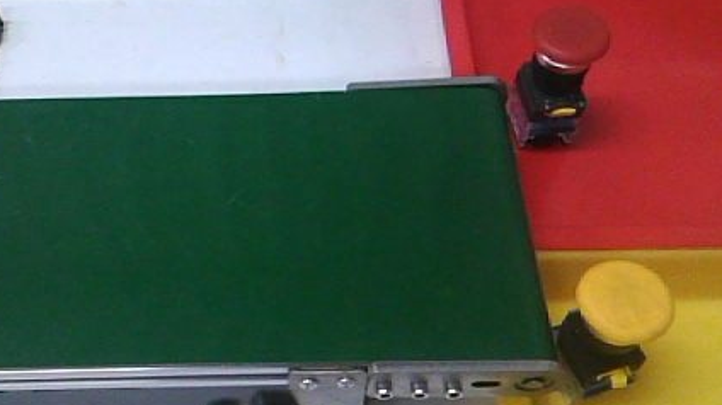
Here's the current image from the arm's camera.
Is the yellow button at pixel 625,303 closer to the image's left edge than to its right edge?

No.

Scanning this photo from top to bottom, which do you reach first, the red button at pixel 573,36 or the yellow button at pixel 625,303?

The red button.

